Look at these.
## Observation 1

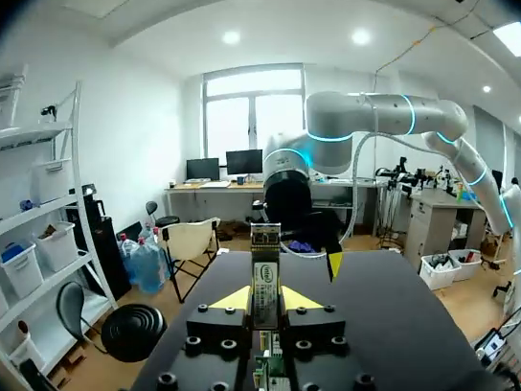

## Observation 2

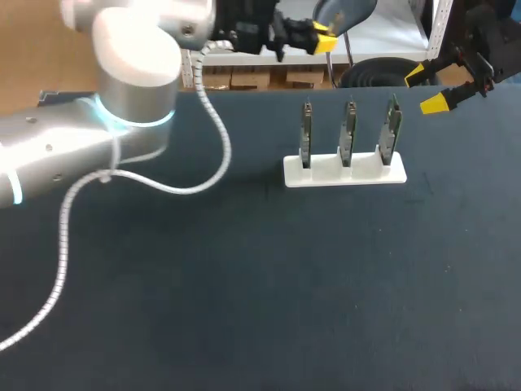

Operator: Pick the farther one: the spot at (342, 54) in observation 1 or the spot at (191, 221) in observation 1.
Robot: It would be the spot at (191, 221) in observation 1.
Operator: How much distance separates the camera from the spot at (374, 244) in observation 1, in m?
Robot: It's roughly 2.31 m from the lens.
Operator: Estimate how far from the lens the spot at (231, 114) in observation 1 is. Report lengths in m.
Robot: It's 3.10 m away.
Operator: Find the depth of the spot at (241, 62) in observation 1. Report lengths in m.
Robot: About 2.62 m.
